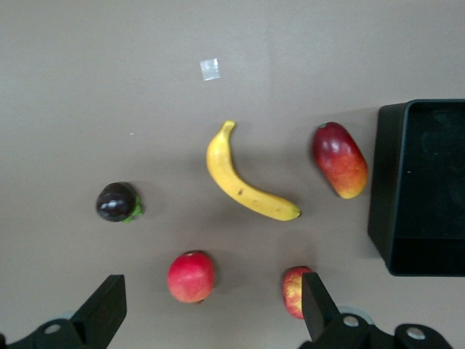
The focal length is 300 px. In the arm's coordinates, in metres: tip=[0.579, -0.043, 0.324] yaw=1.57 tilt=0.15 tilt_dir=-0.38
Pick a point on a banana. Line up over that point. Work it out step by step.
Banana: pixel (264, 202)
Spot straight below the gripper: (239, 159)
Gap right in the image: about 0.039 m
Gap up in the image: about -0.061 m
Image right, in the arm's axes = (cos(yaw), sin(yaw)) = (cos(1.57), sin(1.57)) = (0.001, 1.000)
Image up, in the arm's axes = (-sin(yaw), cos(yaw)) = (-1.000, 0.001)
Move = gap right * image right + gap up * image up = 0.039 * (0.001, 1.000) + (-0.061) * (-1.000, 0.001) = (0.061, 0.039) m
New position = tip + move = (0.579, -0.043) + (0.061, 0.039) = (0.640, -0.004) m
Distance to move = sqrt(0.061^2 + 0.039^2) = 0.072 m
Already lined up (within 0.02 m)? 0.072 >= 0.02, so no
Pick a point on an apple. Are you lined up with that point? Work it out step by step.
Apple: pixel (191, 272)
Spot straight below the gripper: (239, 159)
Gap right in the image: about -0.076 m
Gap up in the image: about -0.167 m
Image right, in the arm's axes = (cos(yaw), sin(yaw)) = (cos(1.57), sin(1.57)) = (0.001, 1.000)
Image up, in the arm's axes = (-sin(yaw), cos(yaw)) = (-1.000, 0.001)
Move = gap right * image right + gap up * image up = -0.076 * (0.001, 1.000) + (-0.167) * (-1.000, 0.001) = (0.167, -0.076) m
New position = tip + move = (0.579, -0.043) + (0.167, -0.076) = (0.746, -0.119) m
Distance to move = sqrt(0.167^2 + (-0.076)^2) = 0.183 m
Lined up (within 0.02 m)? 0.183 >= 0.02, so no
